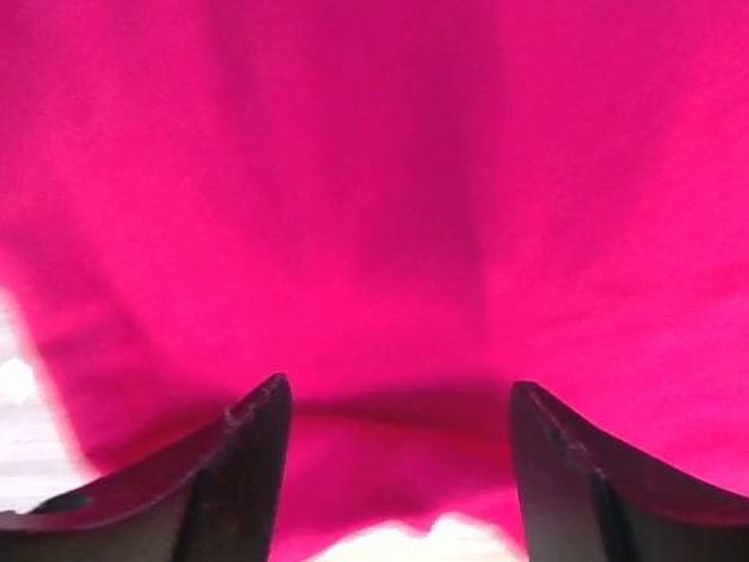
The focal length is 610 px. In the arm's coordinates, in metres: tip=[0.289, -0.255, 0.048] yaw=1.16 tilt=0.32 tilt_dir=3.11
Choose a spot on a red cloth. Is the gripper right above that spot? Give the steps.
Red cloth: pixel (410, 178)
Where the gripper would land: (419, 319)
Gap right in the image ≈ -0.002 m
Gap up in the image ≈ 0.043 m
Image right, in the arm's axes = (cos(yaw), sin(yaw)) = (cos(1.16), sin(1.16)) = (0.399, 0.917)
Image up, in the arm's axes = (-sin(yaw), cos(yaw)) = (-0.917, 0.399)
Move = gap right × image right + gap up × image up = -0.002 × (0.399, 0.917) + 0.043 × (-0.917, 0.399) = (-0.040, 0.015) m
Target = tip + move = (0.289, -0.255) + (-0.040, 0.015) = (0.249, -0.240) m
Distance to move = √((-0.040)² + 0.015²) = 0.043 m
Lined up (within 0.02 m)? 0.043 ≥ 0.02, so no
